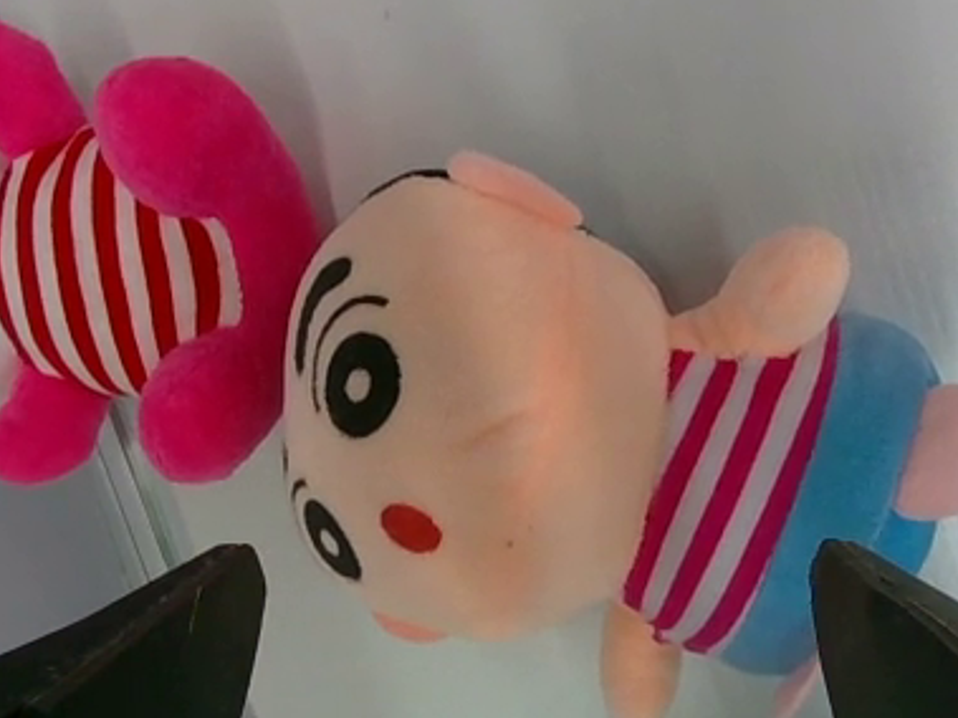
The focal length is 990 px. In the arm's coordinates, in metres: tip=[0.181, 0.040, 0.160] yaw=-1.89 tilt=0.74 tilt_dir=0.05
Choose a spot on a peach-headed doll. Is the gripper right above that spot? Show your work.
Peach-headed doll: pixel (527, 446)
Going straight down, the gripper lands at: (640, 470)
Offset right in the image: about -0.021 m
Offset up in the image: about 0.008 m
Image right, in the arm's axes = (cos(yaw), sin(yaw)) = (cos(-1.89), sin(-1.89)) = (-0.314, -0.949)
Image up, in the arm's axes = (-sin(yaw), cos(yaw)) = (0.949, -0.314)
Move = offset right * image right + offset up * image up = -0.021 * (-0.314, -0.949) + 0.008 * (0.949, -0.314) = (0.014, 0.017) m
Goal = tip + move = (0.181, 0.040) + (0.014, 0.017) = (0.195, 0.057) m
Length of the move = sqrt(0.014^2 + 0.017^2) = 0.022 m
Lined up (within 0.02 m)? 0.022 >= 0.02, so no
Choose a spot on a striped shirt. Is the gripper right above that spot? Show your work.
Striped shirt: pixel (99, 281)
Going straight down, the gripper lands at: (640, 470)
Offset right in the image: about -0.155 m
Offset up in the image: about 0.041 m
Image right, in the arm's axes = (cos(yaw), sin(yaw)) = (cos(-1.89), sin(-1.89)) = (-0.314, -0.949)
Image up, in the arm's axes = (-sin(yaw), cos(yaw)) = (0.949, -0.314)
Move = offset right * image right + offset up * image up = -0.155 * (-0.314, -0.949) + 0.041 * (0.949, -0.314) = (0.088, 0.134) m
Goal = tip + move = (0.181, 0.040) + (0.088, 0.134) = (0.269, 0.174) m
Length of the move = sqrt(0.088^2 + 0.134^2) = 0.160 m
Lined up (within 0.02 m)? 0.160 >= 0.02, so no
